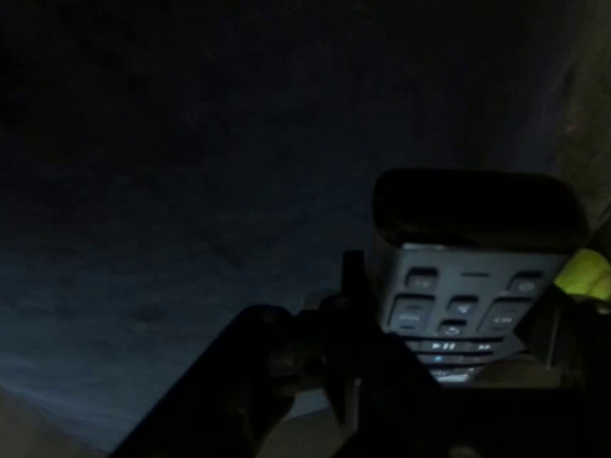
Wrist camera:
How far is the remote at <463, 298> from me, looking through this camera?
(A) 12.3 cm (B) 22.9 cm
(A) 12.3 cm
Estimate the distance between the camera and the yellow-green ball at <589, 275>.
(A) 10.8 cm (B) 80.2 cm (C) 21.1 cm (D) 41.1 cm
(D) 41.1 cm
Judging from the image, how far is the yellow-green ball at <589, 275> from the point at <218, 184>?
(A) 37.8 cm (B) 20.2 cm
(A) 37.8 cm
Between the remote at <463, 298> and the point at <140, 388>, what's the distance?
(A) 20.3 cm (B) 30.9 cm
(A) 20.3 cm
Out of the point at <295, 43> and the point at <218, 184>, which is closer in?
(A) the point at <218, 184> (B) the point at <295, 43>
(B) the point at <295, 43>
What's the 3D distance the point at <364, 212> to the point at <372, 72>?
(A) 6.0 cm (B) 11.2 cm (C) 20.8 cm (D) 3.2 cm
(A) 6.0 cm
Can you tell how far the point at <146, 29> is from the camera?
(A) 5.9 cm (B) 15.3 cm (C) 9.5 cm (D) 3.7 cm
(B) 15.3 cm
